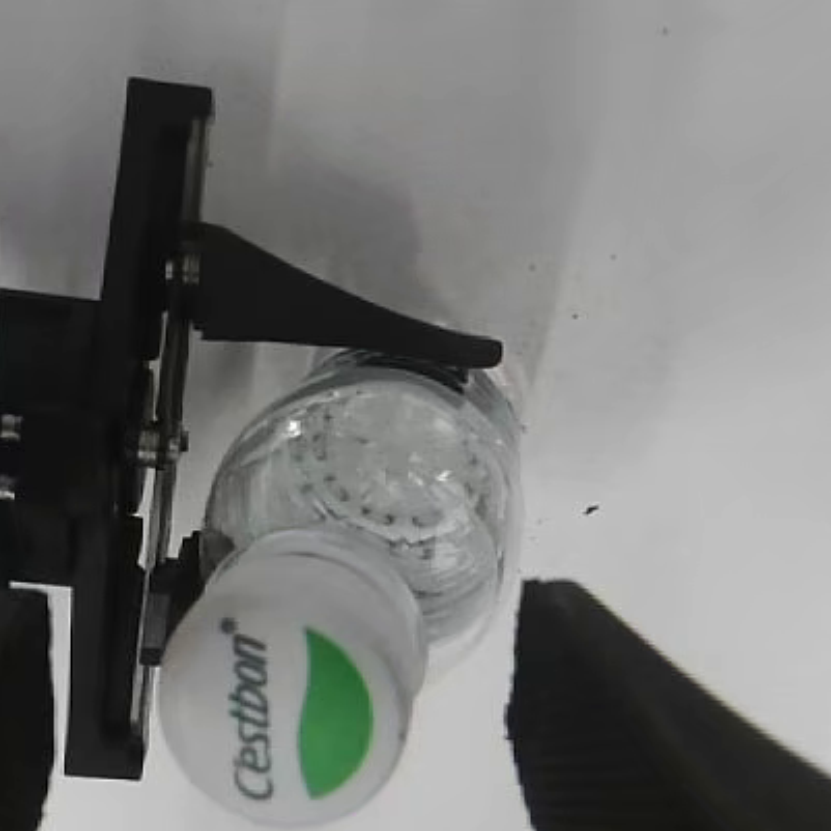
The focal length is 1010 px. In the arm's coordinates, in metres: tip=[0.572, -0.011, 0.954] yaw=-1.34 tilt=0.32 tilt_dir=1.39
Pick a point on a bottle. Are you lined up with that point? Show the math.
Bottle: pixel (384, 496)
Spot straight below the gripper: (285, 659)
Gap right in the image ≈ 0.002 m
Gap up in the image ≈ 0.001 m
Image right, in the arm's axes = (cos(yaw), sin(yaw)) = (cos(-1.34), sin(-1.34)) = (0.229, -0.973)
Image up, in the arm's axes = (-sin(yaw), cos(yaw)) = (0.973, 0.229)
Move = gap right * image right + gap up * image up = 0.002 * (0.229, -0.973) + 0.001 * (0.973, 0.229) = (0.001, -0.002) m
Target = tip + move = (0.572, -0.011) + (0.001, -0.002) = (0.573, -0.013) m
Distance to move = sqrt(0.001^2 + (-0.002)^2) = 0.002 m
Lined up (within 0.02 m)? 0.002 < 0.02, so yes
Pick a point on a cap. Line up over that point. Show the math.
Cap: pixel (293, 697)
Spot straight below the gripper: (285, 659)
Gap right in the image ≈ 0.003 m
Gap up in the image ≈ -0.002 m
Image right, in the arm's axes = (cos(yaw), sin(yaw)) = (cos(-1.34), sin(-1.34)) = (0.229, -0.973)
Image up, in the arm's axes = (-sin(yaw), cos(yaw)) = (0.973, 0.229)
Move = gap right * image right + gap up * image up = 0.003 * (0.229, -0.973) + (-0.002) * (0.973, 0.229) = (-0.001, -0.003) m
Target = tip + move = (0.572, -0.011) + (-0.001, -0.003) = (0.571, -0.014) m
Distance to move = sqrt((-0.001)^2 + (-0.003)^2) = 0.003 m
Lined up already (within 0.02 m)? 0.003 < 0.02, so yes
